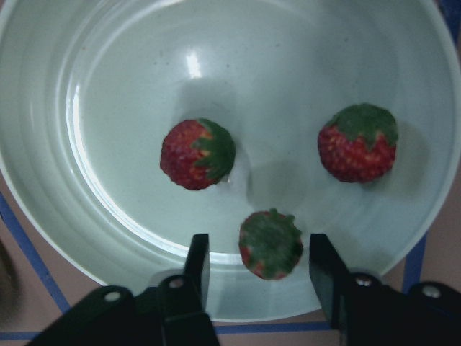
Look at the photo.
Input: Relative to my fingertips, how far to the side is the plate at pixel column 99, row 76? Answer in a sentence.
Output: I need to move sideways to line up with the plate at pixel column 99, row 76, and the move is 7.0 cm to the left.
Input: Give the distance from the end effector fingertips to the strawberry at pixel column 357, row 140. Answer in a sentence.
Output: Measured from the fingertips, the strawberry at pixel column 357, row 140 is 6.8 cm away.
